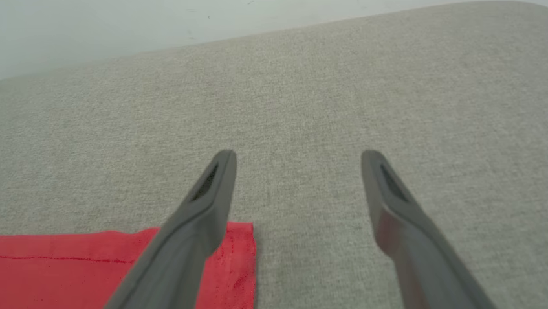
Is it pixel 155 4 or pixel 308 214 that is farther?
pixel 155 4

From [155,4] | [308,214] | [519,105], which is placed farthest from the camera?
[155,4]

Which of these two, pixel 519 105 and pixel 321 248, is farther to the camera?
pixel 519 105

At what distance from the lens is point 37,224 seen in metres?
0.198

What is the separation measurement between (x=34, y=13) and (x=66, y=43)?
2.31 inches

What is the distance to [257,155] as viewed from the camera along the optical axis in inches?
8.09

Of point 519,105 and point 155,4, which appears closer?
point 519,105

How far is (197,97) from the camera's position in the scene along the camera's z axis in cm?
26.5

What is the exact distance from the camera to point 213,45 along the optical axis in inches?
13.84

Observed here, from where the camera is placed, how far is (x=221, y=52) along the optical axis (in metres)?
0.332

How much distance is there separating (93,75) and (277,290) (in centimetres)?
31.1

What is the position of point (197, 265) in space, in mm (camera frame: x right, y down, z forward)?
(-18, 26, 76)

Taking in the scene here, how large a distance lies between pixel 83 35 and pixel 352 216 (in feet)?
1.822

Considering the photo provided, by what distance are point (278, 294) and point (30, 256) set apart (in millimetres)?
141

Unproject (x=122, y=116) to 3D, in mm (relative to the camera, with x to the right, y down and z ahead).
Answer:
(-124, -32, 266)

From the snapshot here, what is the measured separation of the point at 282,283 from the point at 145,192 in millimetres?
104

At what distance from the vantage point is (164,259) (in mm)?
70

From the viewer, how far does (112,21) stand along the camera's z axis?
511mm

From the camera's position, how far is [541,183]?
160 millimetres

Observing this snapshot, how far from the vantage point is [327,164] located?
191mm

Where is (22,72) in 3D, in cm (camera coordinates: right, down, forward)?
(-45.1, -14.8, 57.7)

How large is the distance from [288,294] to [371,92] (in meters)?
0.155

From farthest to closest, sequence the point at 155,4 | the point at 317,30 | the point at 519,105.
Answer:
the point at 155,4
the point at 317,30
the point at 519,105
